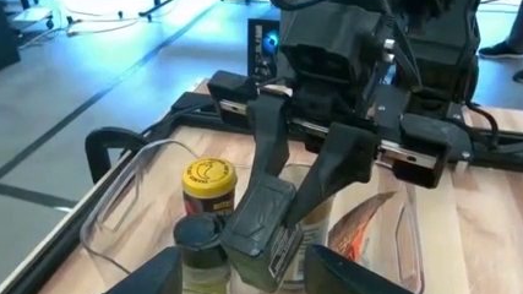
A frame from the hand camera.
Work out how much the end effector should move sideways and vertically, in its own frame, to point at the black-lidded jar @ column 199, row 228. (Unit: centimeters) left by 2.2, down by 7.6
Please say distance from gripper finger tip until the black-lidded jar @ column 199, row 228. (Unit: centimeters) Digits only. 19.9
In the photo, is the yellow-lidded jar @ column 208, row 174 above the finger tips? yes
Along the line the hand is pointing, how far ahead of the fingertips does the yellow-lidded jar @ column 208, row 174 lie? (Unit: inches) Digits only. 9.5
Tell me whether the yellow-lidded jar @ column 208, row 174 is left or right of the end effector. left
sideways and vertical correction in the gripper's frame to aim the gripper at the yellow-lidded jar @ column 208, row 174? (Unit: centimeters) left by 1.5, down by 5.2
